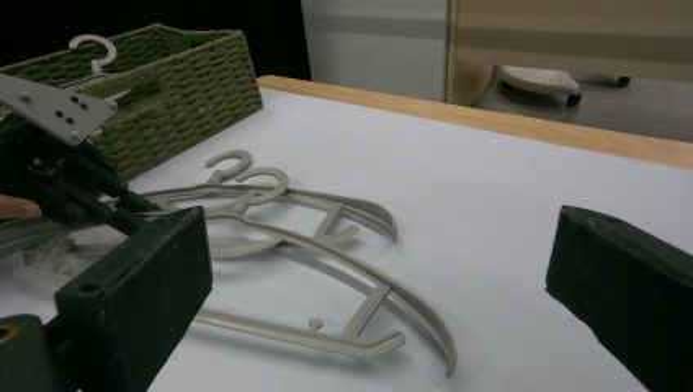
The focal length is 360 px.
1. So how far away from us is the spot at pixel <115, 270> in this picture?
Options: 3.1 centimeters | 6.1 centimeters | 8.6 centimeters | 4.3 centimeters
6.1 centimeters
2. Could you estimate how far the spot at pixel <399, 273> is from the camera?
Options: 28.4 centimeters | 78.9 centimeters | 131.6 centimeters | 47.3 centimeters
28.4 centimeters
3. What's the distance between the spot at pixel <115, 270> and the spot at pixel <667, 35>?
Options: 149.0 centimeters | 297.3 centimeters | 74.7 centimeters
149.0 centimeters
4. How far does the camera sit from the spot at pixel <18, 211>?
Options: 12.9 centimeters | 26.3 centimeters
26.3 centimeters
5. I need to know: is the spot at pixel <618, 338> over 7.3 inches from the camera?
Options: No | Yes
No
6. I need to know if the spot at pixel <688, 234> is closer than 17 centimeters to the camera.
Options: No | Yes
No
